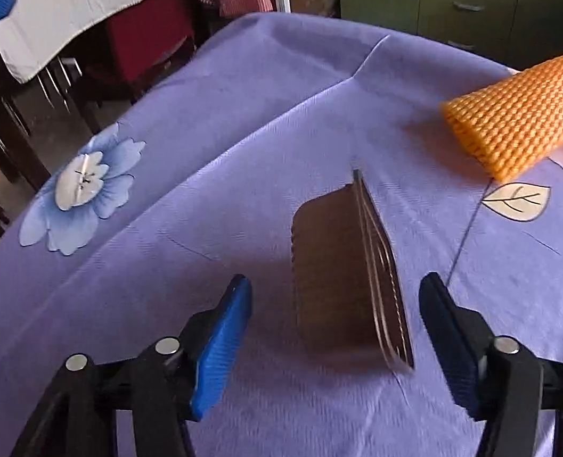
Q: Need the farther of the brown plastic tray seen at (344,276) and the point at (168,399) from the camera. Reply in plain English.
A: Between the brown plastic tray seen at (344,276) and the point at (168,399), the object deeper in the scene is the brown plastic tray seen at (344,276).
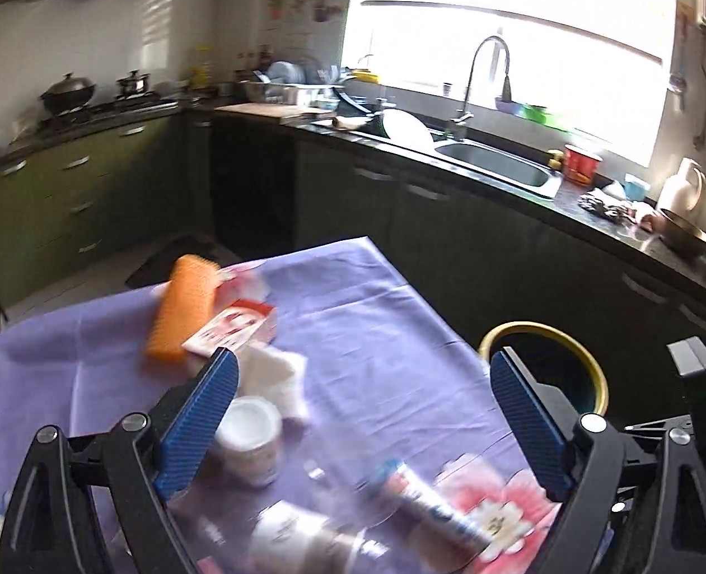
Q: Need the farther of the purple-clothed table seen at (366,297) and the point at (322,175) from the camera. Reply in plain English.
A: Between the purple-clothed table seen at (366,297) and the point at (322,175), the object deeper in the scene is the point at (322,175).
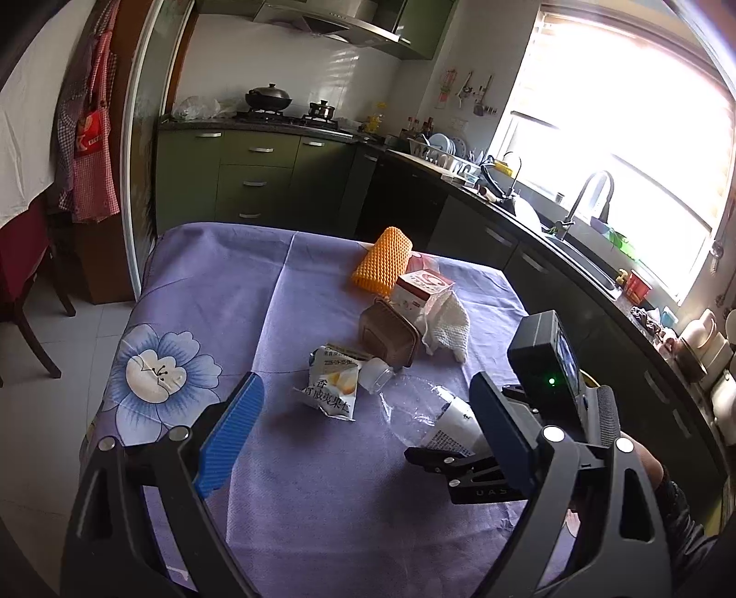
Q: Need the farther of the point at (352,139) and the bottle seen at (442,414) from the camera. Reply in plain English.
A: Between the point at (352,139) and the bottle seen at (442,414), the object deeper in the scene is the point at (352,139).
